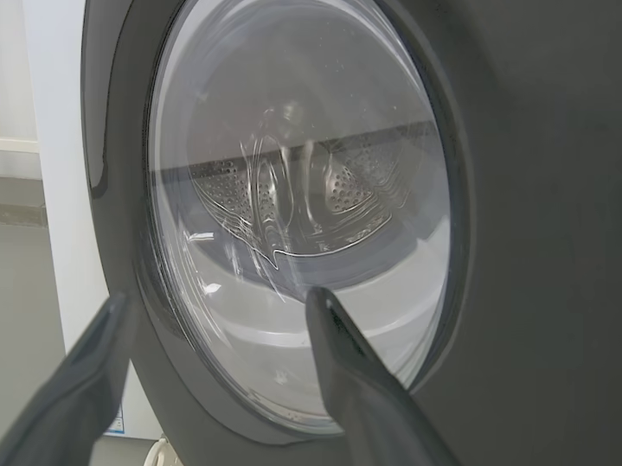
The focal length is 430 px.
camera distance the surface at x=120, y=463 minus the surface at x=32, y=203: -56.1 centimetres
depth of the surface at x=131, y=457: 58.4 centimetres
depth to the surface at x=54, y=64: 36.8 centimetres
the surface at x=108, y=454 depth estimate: 57.7 centimetres
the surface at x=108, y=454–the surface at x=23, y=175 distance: 108.1 centimetres
